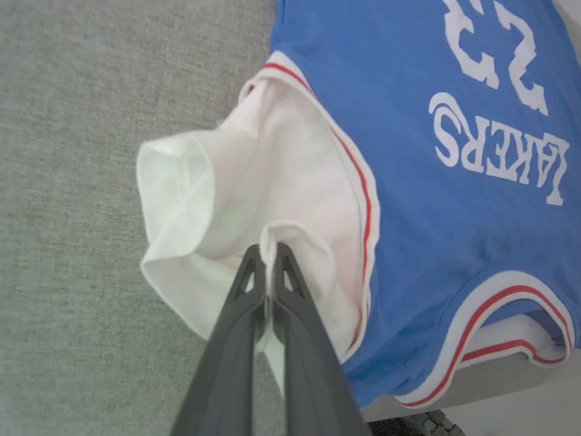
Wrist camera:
the point at [251, 188] range from camera ... 0.11 m.
estimated depth of the point at [264, 197] ... 0.12 m.
the point at [545, 309] camera distance ... 0.20 m.
the point at [432, 266] compared to the point at [55, 416], nearer ... The point at [55, 416].
the point at [432, 266] distance from the point at [55, 416] ... 0.18 m.
the point at [286, 78] camera depth ... 0.11 m.
